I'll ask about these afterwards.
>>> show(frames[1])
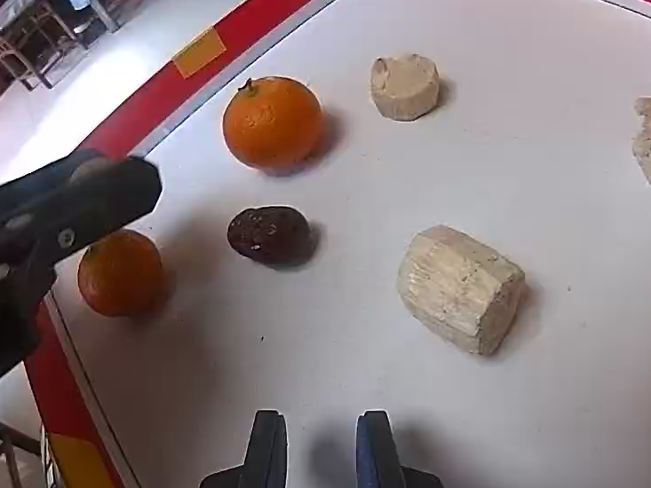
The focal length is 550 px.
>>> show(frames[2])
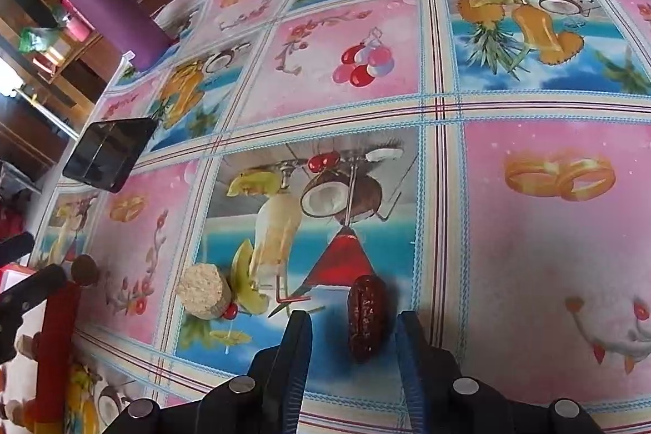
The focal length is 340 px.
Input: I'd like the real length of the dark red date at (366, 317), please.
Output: about 3.4 centimetres
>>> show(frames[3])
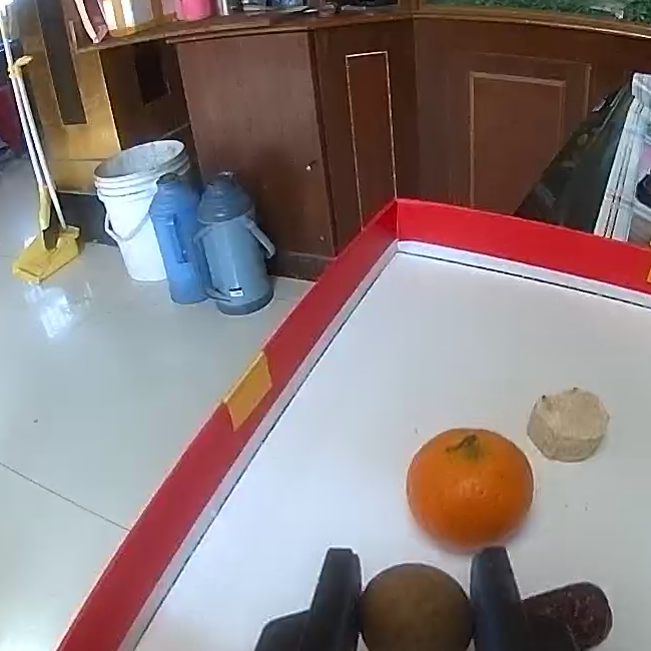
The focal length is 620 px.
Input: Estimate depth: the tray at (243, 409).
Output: about 19.1 centimetres
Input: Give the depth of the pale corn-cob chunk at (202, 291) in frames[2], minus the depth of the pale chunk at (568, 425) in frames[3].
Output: -4.3 centimetres
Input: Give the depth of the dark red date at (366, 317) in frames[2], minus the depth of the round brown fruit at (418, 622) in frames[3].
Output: 2.1 centimetres
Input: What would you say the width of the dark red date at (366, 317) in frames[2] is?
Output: about 1.6 centimetres
